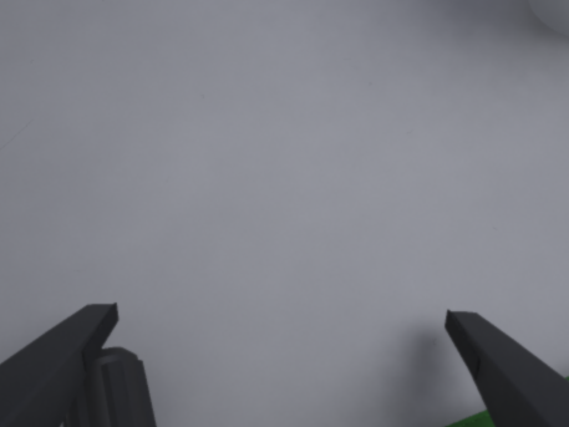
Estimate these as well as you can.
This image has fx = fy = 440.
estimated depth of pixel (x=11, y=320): 14cm.
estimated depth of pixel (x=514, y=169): 16cm.
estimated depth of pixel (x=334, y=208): 15cm.
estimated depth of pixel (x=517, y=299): 14cm.
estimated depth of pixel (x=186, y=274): 15cm.
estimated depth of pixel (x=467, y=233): 15cm.
